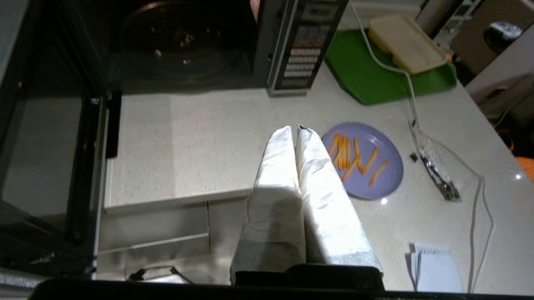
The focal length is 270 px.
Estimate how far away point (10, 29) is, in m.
0.29
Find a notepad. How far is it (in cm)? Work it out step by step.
Location: (436, 267)
Edge pixels: (407, 267), (457, 268)
Size in pixels = sqrt((457 - 407)^2 + (268 - 267)^2) = 50 px
Actual size: about 10.1 cm
Depth = focal length * actual size / size in pixels = 270 * 10.1 / 50 = 54.5 cm
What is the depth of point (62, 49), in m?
0.41
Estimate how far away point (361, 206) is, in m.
0.57
